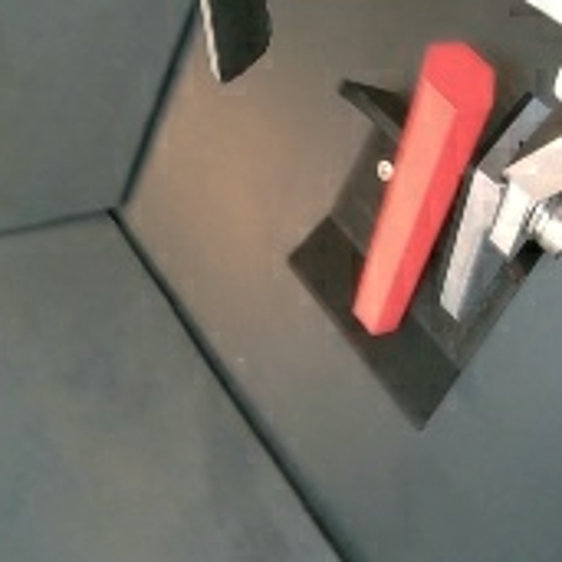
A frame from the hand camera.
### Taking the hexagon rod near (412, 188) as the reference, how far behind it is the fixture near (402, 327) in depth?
approximately 3.7 in

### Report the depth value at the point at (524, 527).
approximately 12.5 in

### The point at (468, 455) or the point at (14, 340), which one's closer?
the point at (468, 455)

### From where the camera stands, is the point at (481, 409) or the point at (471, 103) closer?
the point at (471, 103)

